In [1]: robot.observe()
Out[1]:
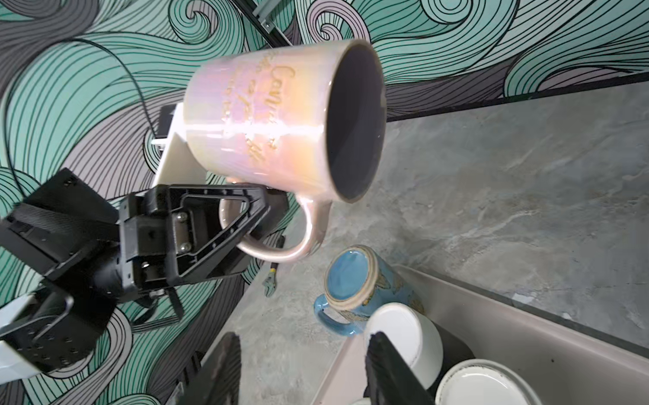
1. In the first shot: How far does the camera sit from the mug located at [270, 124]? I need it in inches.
about 6 in
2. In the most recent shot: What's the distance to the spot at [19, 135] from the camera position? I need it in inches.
about 20 in
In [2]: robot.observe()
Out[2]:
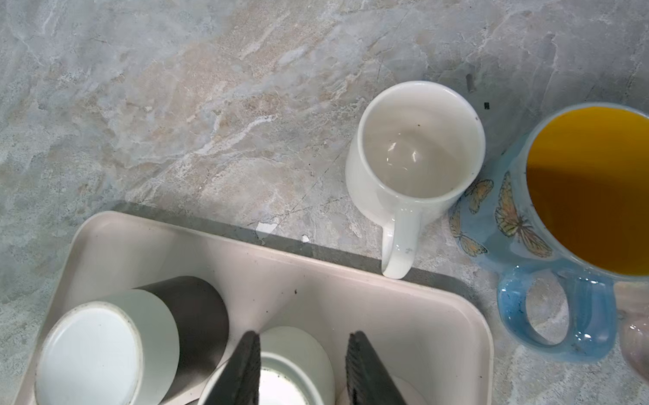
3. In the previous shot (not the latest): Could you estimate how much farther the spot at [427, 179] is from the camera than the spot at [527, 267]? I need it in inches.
about 7 in
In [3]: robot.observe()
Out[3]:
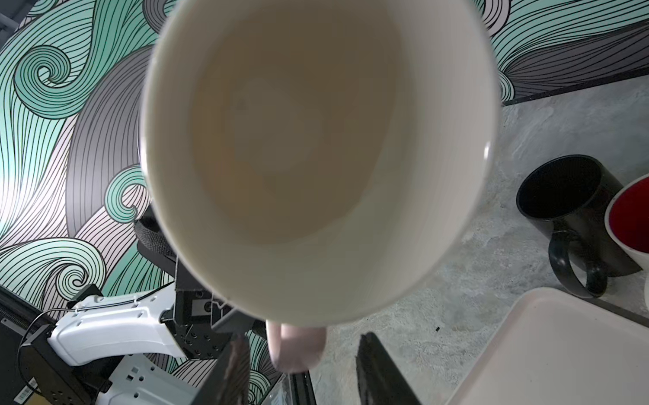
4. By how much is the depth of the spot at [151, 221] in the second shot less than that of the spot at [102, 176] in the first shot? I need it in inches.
13 in
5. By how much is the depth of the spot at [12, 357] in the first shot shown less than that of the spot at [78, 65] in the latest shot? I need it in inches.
13 in
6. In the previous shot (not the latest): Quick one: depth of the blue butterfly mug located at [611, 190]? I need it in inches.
about 8 in
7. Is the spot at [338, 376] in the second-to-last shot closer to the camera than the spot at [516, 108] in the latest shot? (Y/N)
Y
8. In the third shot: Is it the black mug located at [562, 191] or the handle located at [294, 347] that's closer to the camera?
the handle
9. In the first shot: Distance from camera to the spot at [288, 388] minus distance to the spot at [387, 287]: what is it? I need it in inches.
about 5 in
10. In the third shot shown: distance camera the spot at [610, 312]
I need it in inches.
about 12 in
